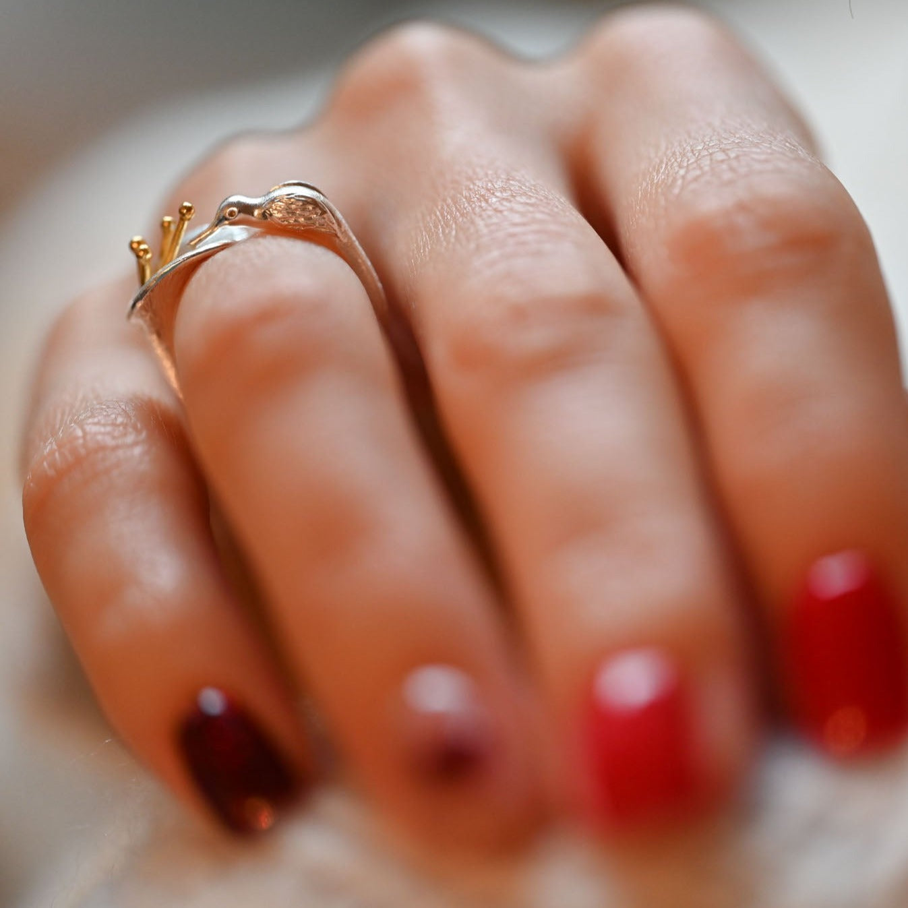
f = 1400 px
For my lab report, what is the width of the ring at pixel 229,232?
1.9 cm
